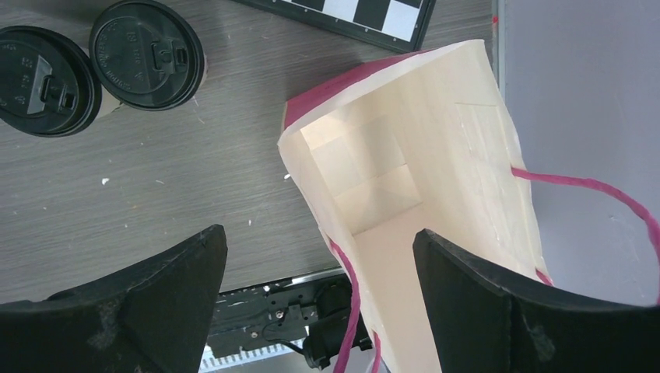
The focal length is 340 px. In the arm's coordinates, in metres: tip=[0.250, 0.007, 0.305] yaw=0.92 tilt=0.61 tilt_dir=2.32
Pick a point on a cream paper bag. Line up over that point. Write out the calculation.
Cream paper bag: pixel (399, 148)
Where the gripper would land: (295, 141)
Error right in the picture ≈ 0.140 m
Error up in the picture ≈ -0.010 m
Picture right, in the arm's axes = (cos(yaw), sin(yaw)) = (cos(0.92), sin(0.92)) = (0.606, 0.796)
Picture up, in the arm's axes = (-sin(yaw), cos(yaw)) = (-0.796, 0.606)
Move = error right × picture right + error up × picture up = 0.140 × (0.606, 0.796) + (-0.010) × (-0.796, 0.606) = (0.093, 0.105) m
Goal = tip + move = (0.250, 0.007) + (0.093, 0.105) = (0.343, 0.112) m
Length of the move = √(0.093² + 0.105²) = 0.140 m
Already lined up (within 0.02 m)? 0.140 ≥ 0.02, so no
